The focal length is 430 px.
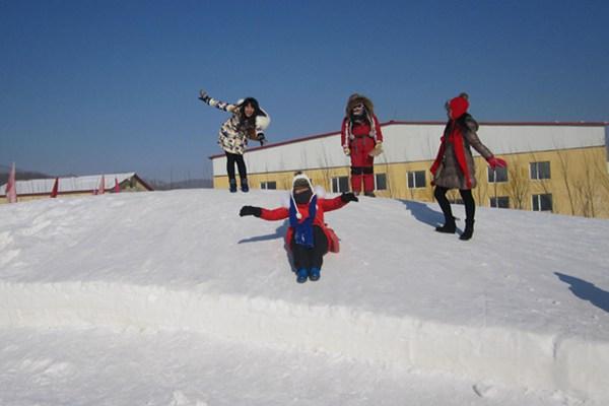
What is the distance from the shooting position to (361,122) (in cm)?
726

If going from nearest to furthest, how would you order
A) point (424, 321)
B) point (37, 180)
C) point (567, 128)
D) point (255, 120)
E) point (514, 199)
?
point (424, 321), point (255, 120), point (514, 199), point (567, 128), point (37, 180)

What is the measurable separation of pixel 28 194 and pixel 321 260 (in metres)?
36.3

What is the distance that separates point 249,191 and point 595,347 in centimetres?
580

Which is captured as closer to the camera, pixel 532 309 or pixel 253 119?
pixel 532 309

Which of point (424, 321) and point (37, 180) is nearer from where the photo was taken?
point (424, 321)

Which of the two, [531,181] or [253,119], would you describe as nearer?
[253,119]

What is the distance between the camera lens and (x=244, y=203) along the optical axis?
21.5ft

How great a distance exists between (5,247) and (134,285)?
2.96 meters

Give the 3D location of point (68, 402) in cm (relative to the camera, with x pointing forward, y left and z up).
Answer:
(296, 162, -137)

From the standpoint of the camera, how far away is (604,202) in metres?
17.0

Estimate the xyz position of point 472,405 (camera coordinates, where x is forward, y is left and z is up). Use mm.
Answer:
(2609, -1017, -1225)

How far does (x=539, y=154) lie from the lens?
19.5 m

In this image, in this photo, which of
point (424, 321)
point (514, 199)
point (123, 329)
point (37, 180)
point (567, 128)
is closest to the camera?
point (424, 321)

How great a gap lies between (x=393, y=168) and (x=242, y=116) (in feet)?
52.9

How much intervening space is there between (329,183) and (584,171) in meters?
11.0

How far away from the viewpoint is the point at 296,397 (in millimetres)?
2826

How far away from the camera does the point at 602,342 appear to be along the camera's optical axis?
104 inches

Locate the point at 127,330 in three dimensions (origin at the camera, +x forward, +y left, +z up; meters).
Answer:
(4.18, 1.72, -1.23)

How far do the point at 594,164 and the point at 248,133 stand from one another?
17.3 metres

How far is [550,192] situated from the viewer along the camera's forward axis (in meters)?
19.2

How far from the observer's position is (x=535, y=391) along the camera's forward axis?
2.70 metres

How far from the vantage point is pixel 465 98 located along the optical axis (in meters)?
5.00
